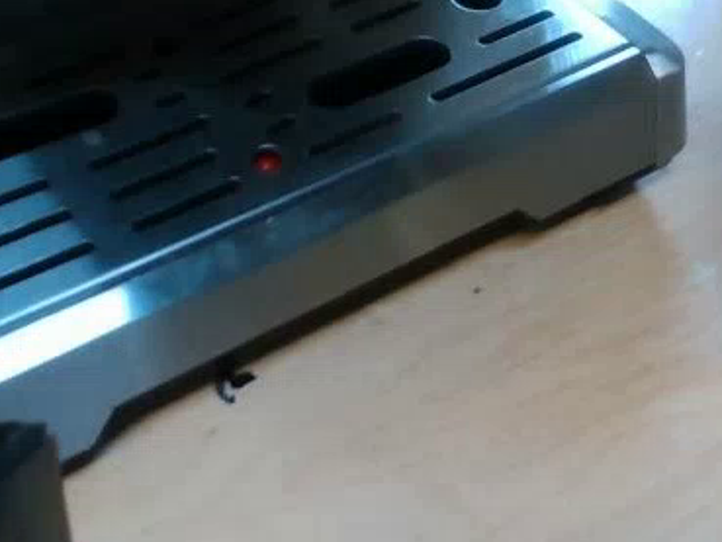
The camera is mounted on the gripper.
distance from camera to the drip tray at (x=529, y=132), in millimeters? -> 389 mm
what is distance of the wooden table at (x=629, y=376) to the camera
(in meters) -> 0.389 m
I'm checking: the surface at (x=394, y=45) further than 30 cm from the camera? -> yes
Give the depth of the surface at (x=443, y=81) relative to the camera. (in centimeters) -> 39.8 cm
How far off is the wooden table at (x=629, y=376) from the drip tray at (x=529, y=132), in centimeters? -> 8.7 cm
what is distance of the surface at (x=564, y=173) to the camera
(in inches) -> 16.1 in
